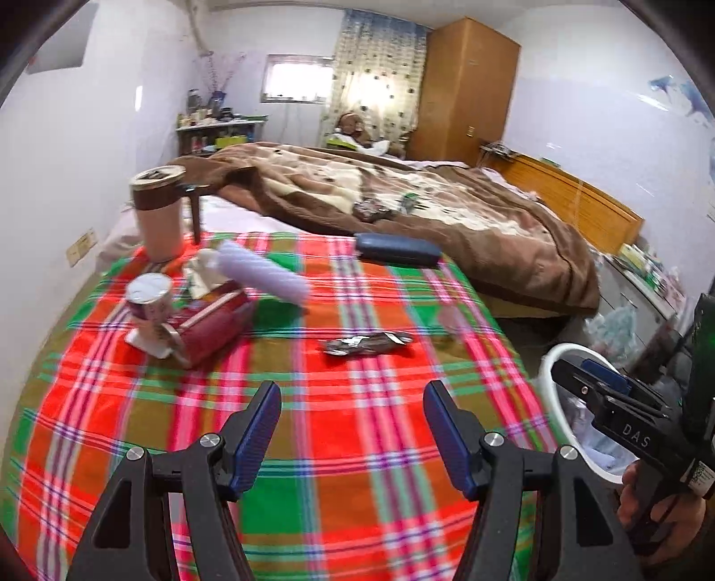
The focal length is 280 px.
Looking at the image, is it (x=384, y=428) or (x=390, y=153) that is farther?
(x=390, y=153)

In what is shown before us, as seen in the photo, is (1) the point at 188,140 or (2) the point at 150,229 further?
(1) the point at 188,140

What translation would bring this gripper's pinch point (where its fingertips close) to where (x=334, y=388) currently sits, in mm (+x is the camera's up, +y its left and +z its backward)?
(-29, 17, -100)

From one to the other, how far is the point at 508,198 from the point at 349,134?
1607mm

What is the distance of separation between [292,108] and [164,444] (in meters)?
2.74

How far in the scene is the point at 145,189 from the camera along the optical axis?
0.842 feet

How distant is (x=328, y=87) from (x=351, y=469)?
280.8 centimetres

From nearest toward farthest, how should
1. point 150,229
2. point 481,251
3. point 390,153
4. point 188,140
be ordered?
1. point 150,229
2. point 481,251
3. point 188,140
4. point 390,153

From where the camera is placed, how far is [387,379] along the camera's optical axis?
247mm

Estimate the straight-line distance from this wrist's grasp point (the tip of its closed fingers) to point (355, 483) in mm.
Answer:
94

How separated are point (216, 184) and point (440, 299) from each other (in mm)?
744

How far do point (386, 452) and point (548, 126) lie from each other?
2.21 m

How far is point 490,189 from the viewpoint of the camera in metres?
1.36

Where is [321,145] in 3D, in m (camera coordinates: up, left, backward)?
(1.564, 0.303, -2.193)

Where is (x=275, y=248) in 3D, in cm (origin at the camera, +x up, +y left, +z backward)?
(10.0, 11.8, -39.9)

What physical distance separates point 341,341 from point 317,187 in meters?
0.76

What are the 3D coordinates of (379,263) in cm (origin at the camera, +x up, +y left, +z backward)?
(7.7, -3.8, -41.1)

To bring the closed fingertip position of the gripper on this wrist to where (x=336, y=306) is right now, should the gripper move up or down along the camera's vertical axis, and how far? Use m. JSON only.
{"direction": "up", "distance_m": 0.043}

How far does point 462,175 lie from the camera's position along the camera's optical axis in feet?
5.18

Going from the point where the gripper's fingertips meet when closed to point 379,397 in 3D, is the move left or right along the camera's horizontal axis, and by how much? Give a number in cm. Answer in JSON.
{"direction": "right", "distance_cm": 2.2}

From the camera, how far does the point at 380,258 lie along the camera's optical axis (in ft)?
1.36

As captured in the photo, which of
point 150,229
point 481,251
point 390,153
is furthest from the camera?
point 390,153

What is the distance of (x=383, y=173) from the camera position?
130.6 cm

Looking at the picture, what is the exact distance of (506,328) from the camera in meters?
1.10

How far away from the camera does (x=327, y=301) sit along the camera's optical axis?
32.0 cm

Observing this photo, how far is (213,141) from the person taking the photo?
179.3 centimetres
